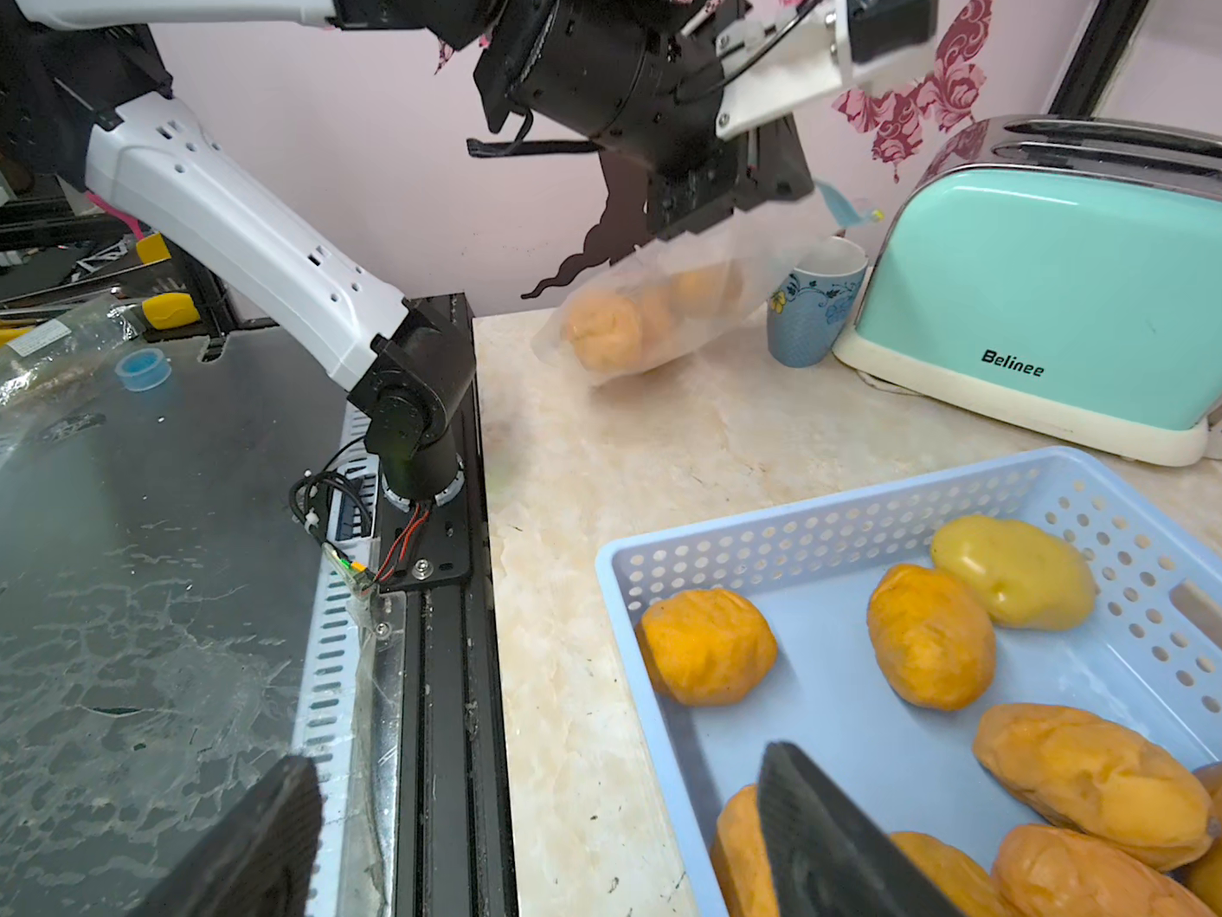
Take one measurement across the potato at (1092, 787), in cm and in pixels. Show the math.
Actual size ≈ 5.1 cm
Edges: (1075, 828), (1120, 725)
Apparent size = √((1120 − 1075)² + (828 − 725)²) = 112 px
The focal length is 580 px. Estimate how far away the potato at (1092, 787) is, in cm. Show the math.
Distance = focal length × actual size ÷ apparent size = 580 × 5.1 ÷ 112 = 26.4 cm
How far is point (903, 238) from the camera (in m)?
0.497
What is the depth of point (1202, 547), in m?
0.328
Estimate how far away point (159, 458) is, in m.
0.561
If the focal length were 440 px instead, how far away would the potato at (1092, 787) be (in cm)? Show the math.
Distance = focal length × actual size ÷ apparent size = 440 × 5.1 ÷ 112 = 20.0 cm
